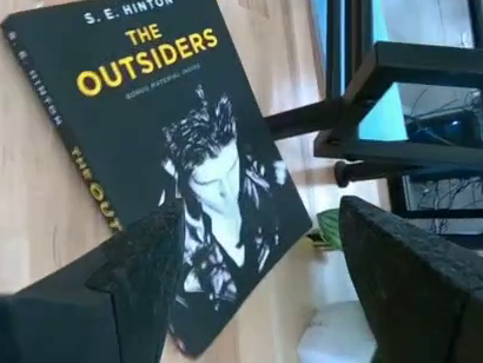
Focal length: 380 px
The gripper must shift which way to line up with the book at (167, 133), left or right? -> Left.
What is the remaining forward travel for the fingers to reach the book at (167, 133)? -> 12.7cm.
